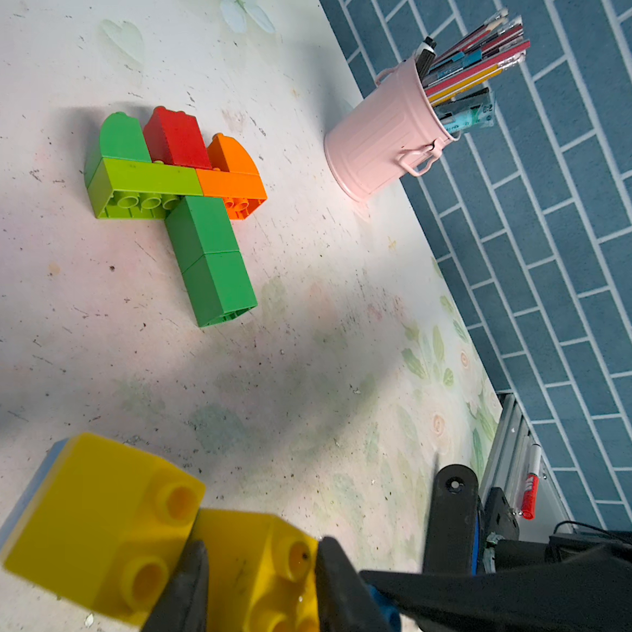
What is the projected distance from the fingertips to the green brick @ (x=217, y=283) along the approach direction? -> ~16.7 cm
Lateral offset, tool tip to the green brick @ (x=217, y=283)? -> 2.9 cm to the left
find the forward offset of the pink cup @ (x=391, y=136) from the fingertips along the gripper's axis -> ~37.1 cm
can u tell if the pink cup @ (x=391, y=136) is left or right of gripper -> Right
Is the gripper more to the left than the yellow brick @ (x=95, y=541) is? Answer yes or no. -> No
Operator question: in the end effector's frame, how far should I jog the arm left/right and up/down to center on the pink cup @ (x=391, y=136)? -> 13.7 cm to the right, 9.2 cm up
